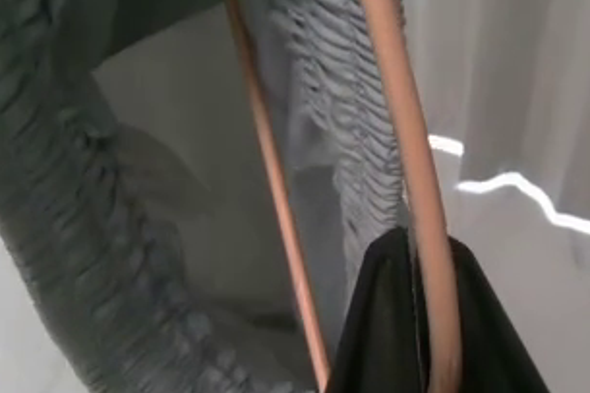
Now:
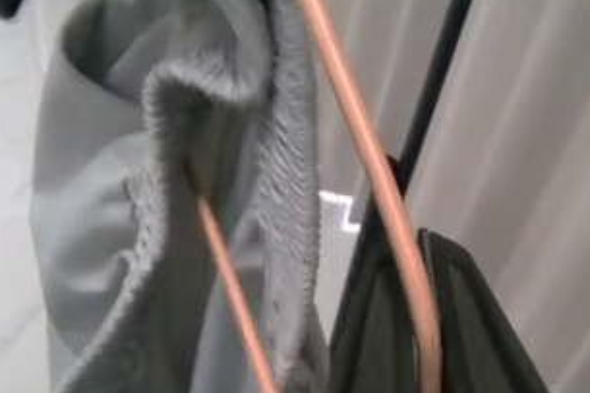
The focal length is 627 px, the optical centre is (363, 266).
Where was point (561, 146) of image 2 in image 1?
out of view
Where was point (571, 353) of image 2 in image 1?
out of view
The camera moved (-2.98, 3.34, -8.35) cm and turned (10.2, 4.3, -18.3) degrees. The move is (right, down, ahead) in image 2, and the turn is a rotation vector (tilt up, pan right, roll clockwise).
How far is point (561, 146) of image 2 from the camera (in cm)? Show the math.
Match in image 1: out of view, so can't triangulate
Estimated depth ≈ 129.3 cm
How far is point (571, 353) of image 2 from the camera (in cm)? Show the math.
Match in image 1: out of view, so can't triangulate
Estimated depth ≈ 140.1 cm
